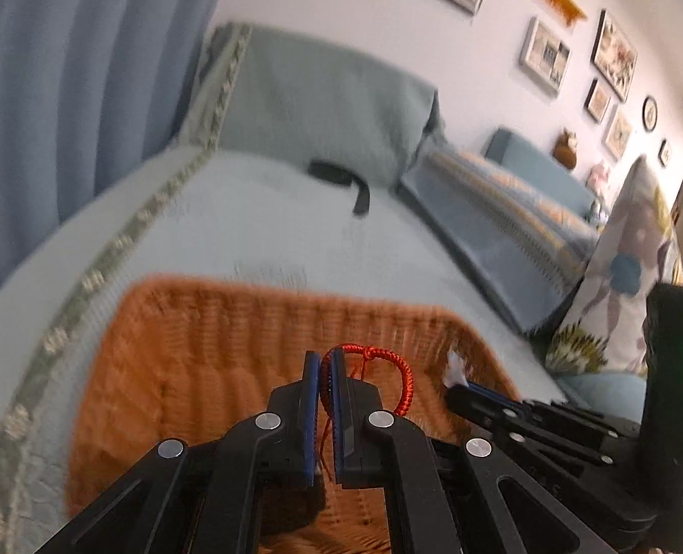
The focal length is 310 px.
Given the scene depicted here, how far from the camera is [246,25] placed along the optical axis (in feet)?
2.386

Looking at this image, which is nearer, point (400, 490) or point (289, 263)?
point (400, 490)

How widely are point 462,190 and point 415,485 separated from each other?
81.8 cm

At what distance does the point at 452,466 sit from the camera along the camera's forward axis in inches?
2.55

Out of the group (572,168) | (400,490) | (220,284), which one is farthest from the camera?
(572,168)

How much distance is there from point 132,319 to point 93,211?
0.353 m

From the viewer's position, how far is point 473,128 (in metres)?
1.175

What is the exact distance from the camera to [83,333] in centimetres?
19.2

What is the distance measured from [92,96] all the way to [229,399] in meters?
0.552

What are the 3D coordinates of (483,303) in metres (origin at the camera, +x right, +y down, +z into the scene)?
(0.262, 0.047, 0.530)

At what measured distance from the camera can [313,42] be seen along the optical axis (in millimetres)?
795

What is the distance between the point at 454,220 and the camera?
0.746 m

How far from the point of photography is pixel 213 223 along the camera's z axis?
16.60 inches

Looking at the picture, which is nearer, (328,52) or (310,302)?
(310,302)

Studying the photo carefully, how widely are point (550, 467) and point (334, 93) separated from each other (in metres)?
1.036

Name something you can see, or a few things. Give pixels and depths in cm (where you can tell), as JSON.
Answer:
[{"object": "red cord bracelet", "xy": [380, 361]}, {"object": "wicker basket", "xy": [205, 333], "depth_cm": 20.9}]

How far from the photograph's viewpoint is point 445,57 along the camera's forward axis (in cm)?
98.0

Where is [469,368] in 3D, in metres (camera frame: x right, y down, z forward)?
(0.115, 0.081, 0.253)
